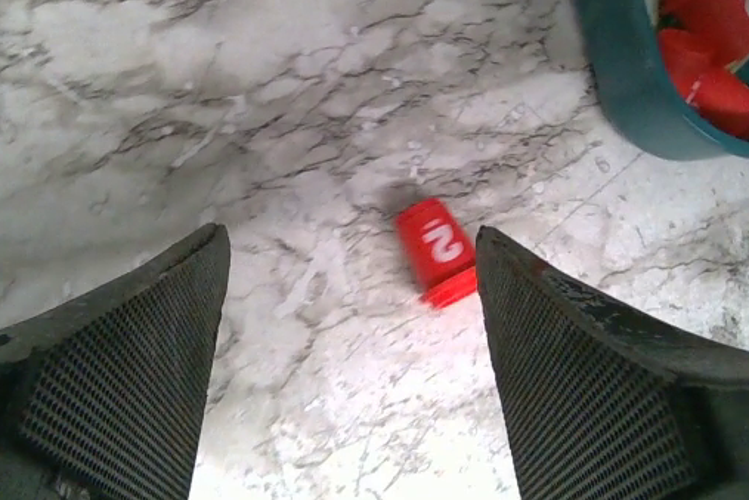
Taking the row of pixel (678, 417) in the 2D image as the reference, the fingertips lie above it.
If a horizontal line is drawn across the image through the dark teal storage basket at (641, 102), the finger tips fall below it.
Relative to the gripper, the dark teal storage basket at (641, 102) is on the right.
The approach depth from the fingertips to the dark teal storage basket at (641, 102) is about 10.0 cm.
